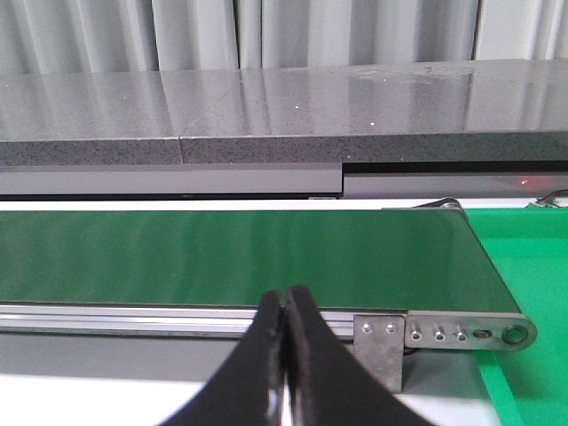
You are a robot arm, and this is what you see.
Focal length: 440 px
The z-distance from the camera to point (14, 69) is 1.29 metres.
From the viewpoint of this photo, point (379, 49) is 1.16 metres away.
The camera's distance to point (440, 260) comes out to 0.34 metres.
How much farther point (233, 199) is than point (373, 323) from the camera: 0.35 metres.
Point (105, 27) is at a depth of 1.19 metres.
From the viewpoint of this photo, point (271, 400) is 0.07 metres away.
